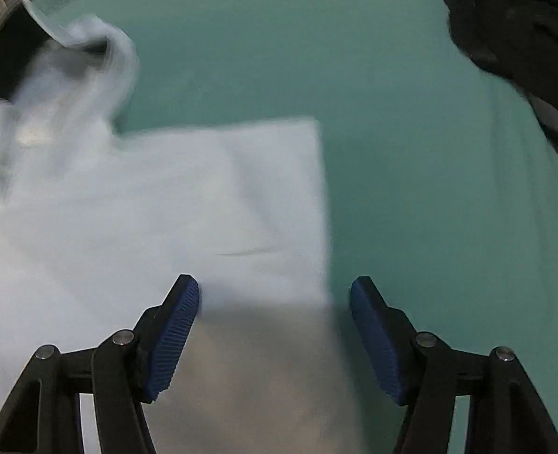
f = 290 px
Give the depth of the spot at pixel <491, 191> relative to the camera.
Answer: 14.1 centimetres
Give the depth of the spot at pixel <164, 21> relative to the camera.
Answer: 23.2 centimetres
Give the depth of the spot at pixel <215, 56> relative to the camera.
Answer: 19.8 centimetres
